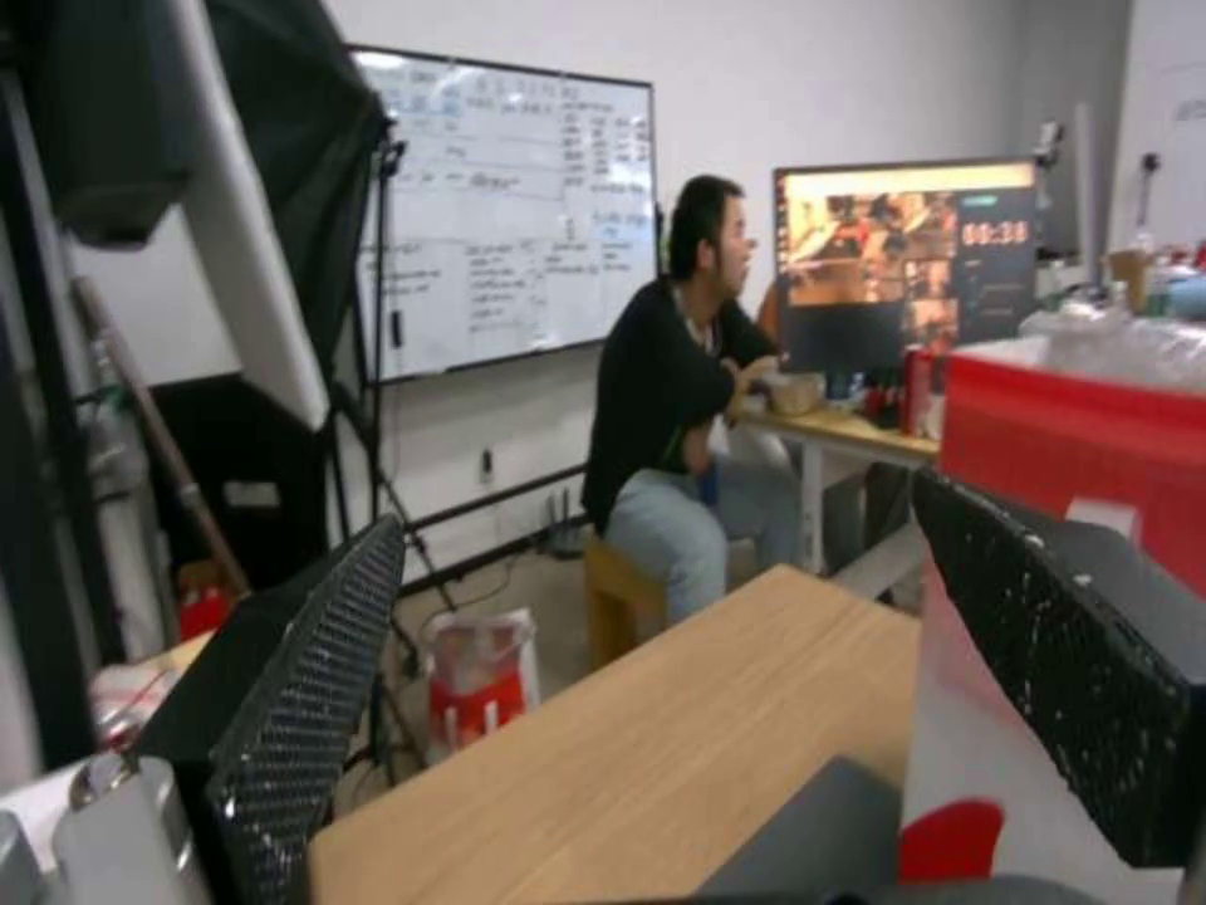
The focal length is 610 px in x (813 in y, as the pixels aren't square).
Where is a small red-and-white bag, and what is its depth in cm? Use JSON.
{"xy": [479, 684], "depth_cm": 164.4}
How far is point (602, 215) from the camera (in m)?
2.765
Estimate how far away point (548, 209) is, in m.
2.586
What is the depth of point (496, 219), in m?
2.442
